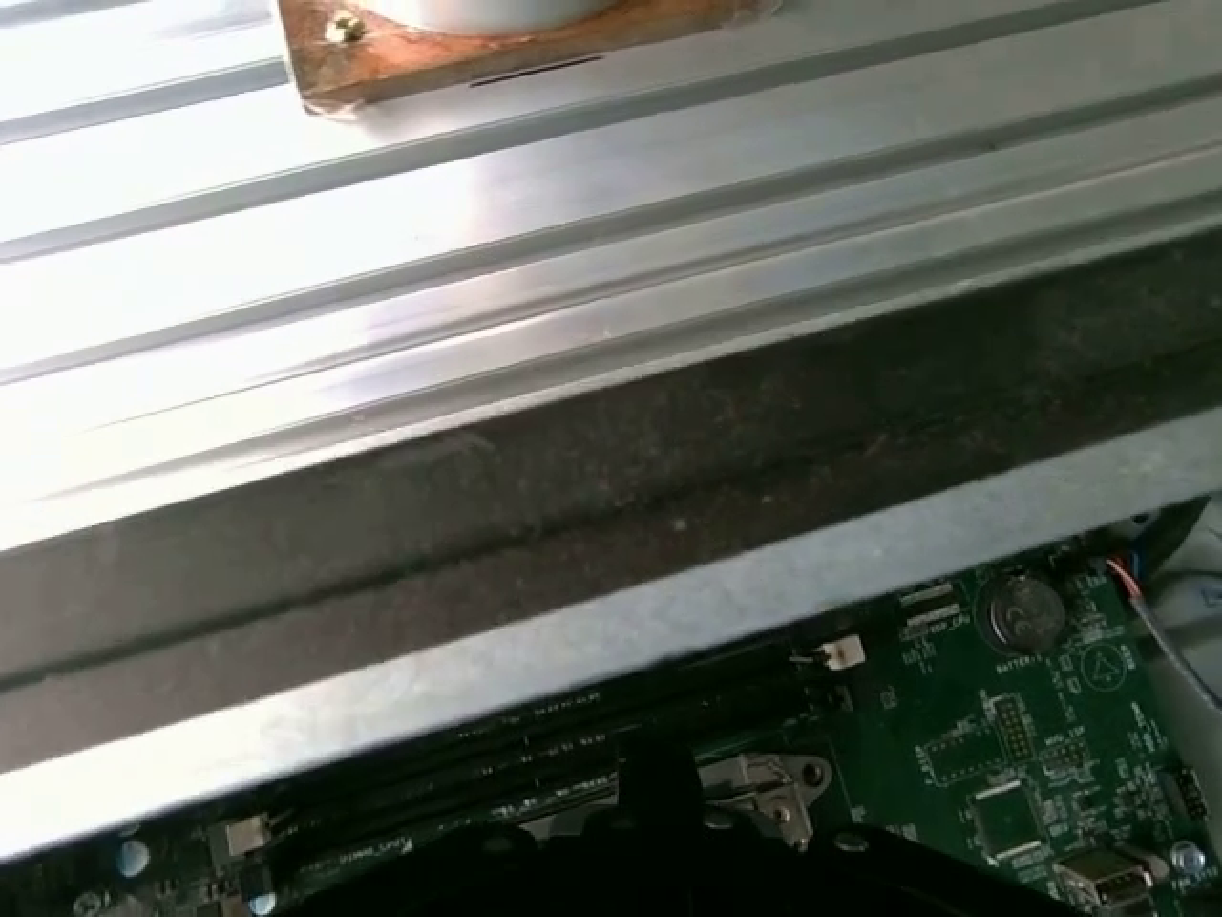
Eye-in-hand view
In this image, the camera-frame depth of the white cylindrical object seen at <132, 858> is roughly 173 millimeters.
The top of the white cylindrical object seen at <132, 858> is 28 millimeters above the work surface.
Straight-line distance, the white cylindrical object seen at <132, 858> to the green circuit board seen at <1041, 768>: 225 millimeters.
